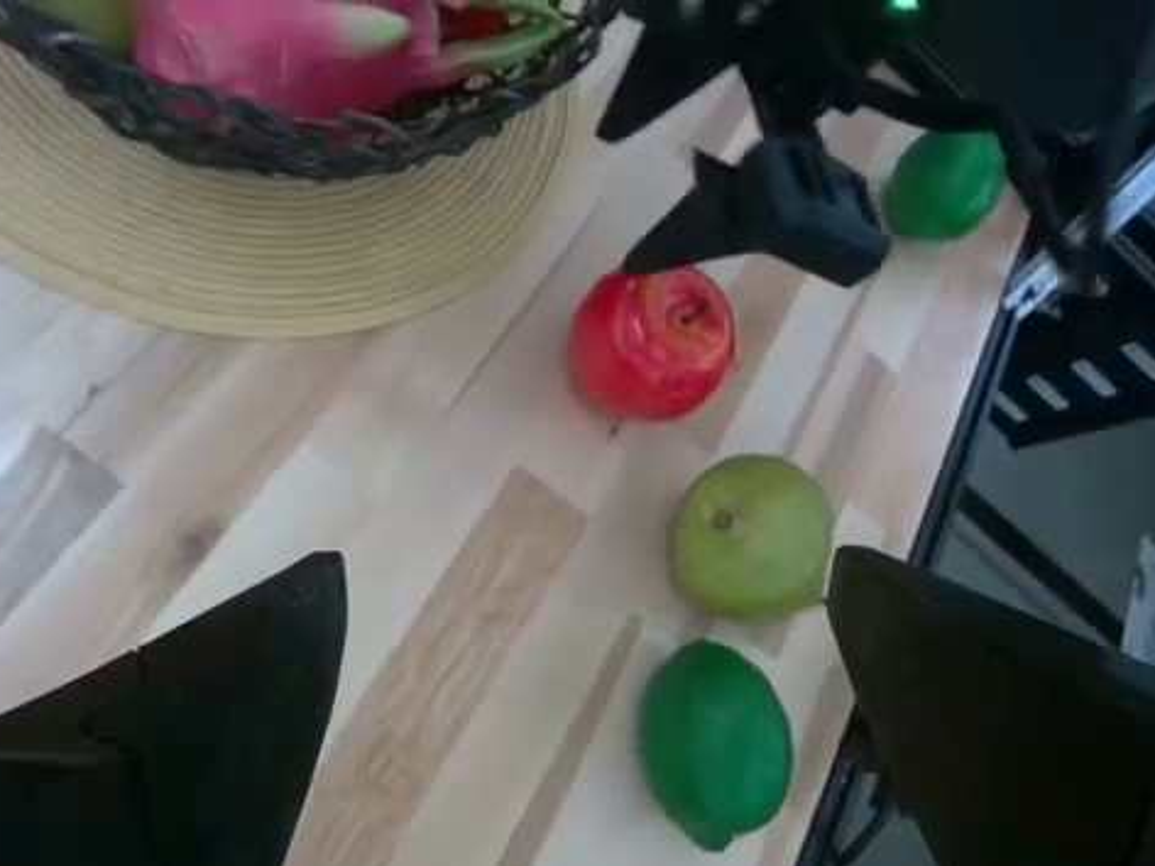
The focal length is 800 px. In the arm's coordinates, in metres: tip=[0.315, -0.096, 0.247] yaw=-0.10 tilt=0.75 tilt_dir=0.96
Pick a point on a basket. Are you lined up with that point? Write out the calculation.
Basket: pixel (219, 133)
Going straight down, the gripper lands at: (297, 651)
Gap right in the picture ≈ -0.055 m
Gap up in the picture ≈ 0.181 m
Picture right, in the arm's axes = (cos(yaw), sin(yaw)) = (cos(-0.10), sin(-0.10)) = (0.995, -0.100)
Picture up, in the arm's axes = (-sin(yaw), cos(yaw)) = (0.100, 0.995)
Move = gap right · picture right + gap up · picture up = -0.055 · (0.995, -0.100) + 0.181 · (0.100, 0.995) = (-0.037, 0.186) m
Target = tip + move = (0.315, -0.096) + (-0.037, 0.186) = (0.278, 0.090) m
Distance to move = √((-0.037)² + 0.186²) = 0.190 m
Lined up (within 0.02 m)? 0.190 ≥ 0.02, so no
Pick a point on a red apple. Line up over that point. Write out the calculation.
Red apple: pixel (652, 341)
Going straight down, the gripper lands at: (297, 651)
Gap right in the picture ≈ 0.138 m
Gap up in the picture ≈ 0.137 m
Picture right, in the arm's axes = (cos(yaw), sin(yaw)) = (cos(-0.10), sin(-0.10)) = (0.995, -0.100)
Picture up, in the arm's axes = (-sin(yaw), cos(yaw)) = (0.100, 0.995)
Move = gap right · picture right + gap up · picture up = 0.138 · (0.995, -0.100) + 0.137 · (0.100, 0.995) = (0.151, 0.123) m
Target = tip + move = (0.315, -0.096) + (0.151, 0.123) = (0.466, 0.027) m
Distance to move = √(0.151² + 0.123²) = 0.195 m
Lined up to begin with (within 0.02 m)? 0.195 ≥ 0.02, so no
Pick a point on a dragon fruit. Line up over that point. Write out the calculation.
Dragon fruit: pixel (316, 59)
Going straight down, the gripper lands at: (297, 651)
Gap right in the picture ≈ -0.026 m (measured parallel to the ground, though from here the point appears right of the landing spot)
Gap up in the picture ≈ 0.204 m
Picture right, in the arm's axes = (cos(yaw), sin(yaw)) = (cos(-0.10), sin(-0.10)) = (0.995, -0.100)
Picture up, in the arm's axes = (-sin(yaw), cos(yaw)) = (0.100, 0.995)
Move = gap right · picture right + gap up · picture up = -0.026 · (0.995, -0.100) + 0.204 · (0.100, 0.995) = (-0.005, 0.206) m
Target = tip + move = (0.315, -0.096) + (-0.005, 0.206) = (0.310, 0.110) m
Distance to move = √((-0.005)² + 0.206²) = 0.206 m
Lined up to begin with (within 0.02 m)? 0.206 ≥ 0.02, so no
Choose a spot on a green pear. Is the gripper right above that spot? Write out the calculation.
Green pear: pixel (750, 549)
Going straight down, the gripper lands at: (297, 651)
Gap right in the picture ≈ 0.188 m
Gap up in the picture ≈ 0.045 m
Picture right, in the arm's axes = (cos(yaw), sin(yaw)) = (cos(-0.10), sin(-0.10)) = (0.995, -0.100)
Picture up, in the arm's axes = (-sin(yaw), cos(yaw)) = (0.100, 0.995)
Move = gap right · picture right + gap up · picture up = 0.188 · (0.995, -0.100) + 0.045 · (0.100, 0.995) = (0.192, 0.026) m
Target = tip + move = (0.315, -0.096) + (0.192, 0.026) = (0.507, -0.070) m
Distance to move = √(0.192² + 0.026²) = 0.194 m
Lined up (within 0.02 m)? 0.194 ≥ 0.02, so no
